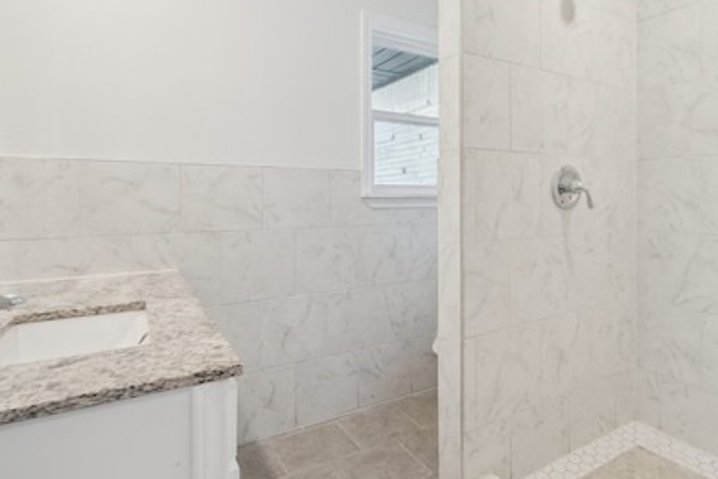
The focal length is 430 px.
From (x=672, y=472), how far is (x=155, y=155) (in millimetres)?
2506

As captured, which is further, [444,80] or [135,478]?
[444,80]

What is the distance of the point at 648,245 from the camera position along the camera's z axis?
178cm

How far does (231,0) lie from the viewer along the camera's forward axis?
6.77 ft

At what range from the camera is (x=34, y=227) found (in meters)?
1.88

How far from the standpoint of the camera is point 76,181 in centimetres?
192

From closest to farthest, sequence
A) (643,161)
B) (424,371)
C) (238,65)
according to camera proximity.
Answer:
(643,161)
(238,65)
(424,371)

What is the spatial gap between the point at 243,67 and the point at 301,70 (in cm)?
27

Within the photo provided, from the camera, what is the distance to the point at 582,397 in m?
1.74

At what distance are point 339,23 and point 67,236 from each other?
5.14ft

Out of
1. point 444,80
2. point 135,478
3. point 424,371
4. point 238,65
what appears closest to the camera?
point 135,478

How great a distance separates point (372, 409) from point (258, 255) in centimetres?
106

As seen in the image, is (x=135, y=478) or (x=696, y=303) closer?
(x=135, y=478)

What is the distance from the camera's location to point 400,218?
8.21 feet

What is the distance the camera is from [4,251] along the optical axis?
1854mm

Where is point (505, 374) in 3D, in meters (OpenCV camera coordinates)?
(0.56, 0.50, 1.56)

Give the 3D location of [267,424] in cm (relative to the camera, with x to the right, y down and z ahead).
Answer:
(-41, 89, 227)

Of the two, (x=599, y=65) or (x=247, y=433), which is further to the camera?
(x=247, y=433)

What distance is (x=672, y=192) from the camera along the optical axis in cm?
166

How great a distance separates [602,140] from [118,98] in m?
2.06

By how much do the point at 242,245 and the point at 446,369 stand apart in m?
1.15

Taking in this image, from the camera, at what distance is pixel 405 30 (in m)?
2.42

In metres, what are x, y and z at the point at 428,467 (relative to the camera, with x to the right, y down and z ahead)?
(0.32, 0.98, 1.89)
